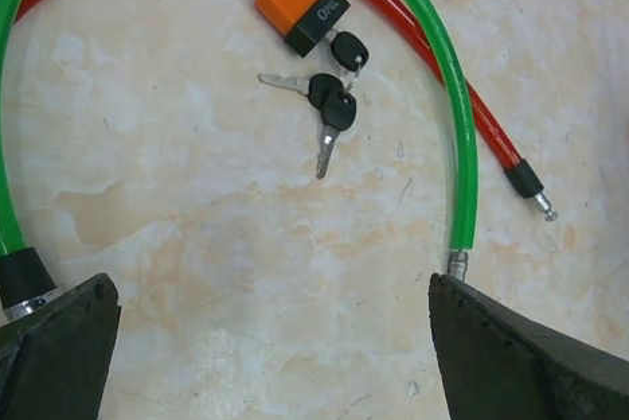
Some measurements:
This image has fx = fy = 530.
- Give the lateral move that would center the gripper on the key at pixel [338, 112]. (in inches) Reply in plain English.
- The arm's lateral step to align the jaws with the key at pixel [338, 112] is 1.4 inches to the right.
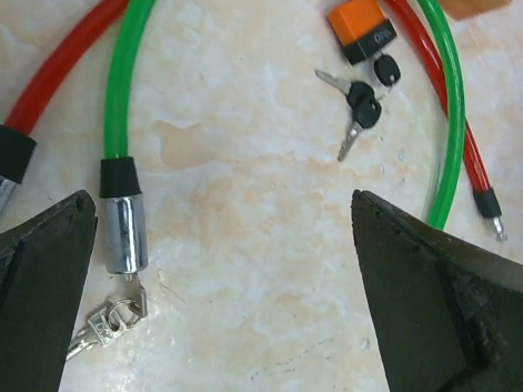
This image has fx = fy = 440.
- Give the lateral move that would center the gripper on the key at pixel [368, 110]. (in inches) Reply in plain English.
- The arm's lateral step to align the jaws with the key at pixel [368, 110] is 4.1 inches to the right.
